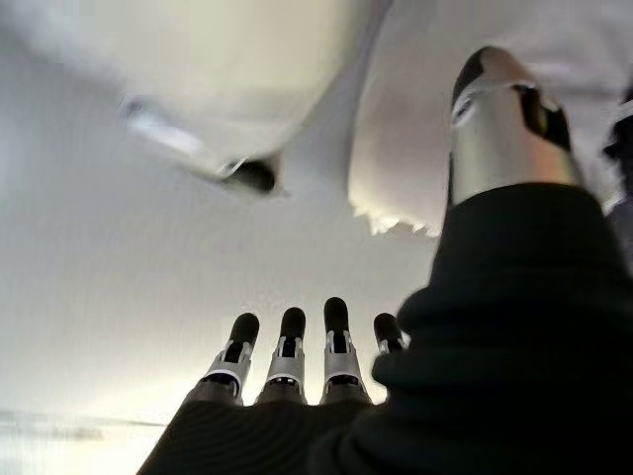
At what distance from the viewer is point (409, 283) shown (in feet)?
1.832

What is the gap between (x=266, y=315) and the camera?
0.559 meters

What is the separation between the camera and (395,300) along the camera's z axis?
56.5cm
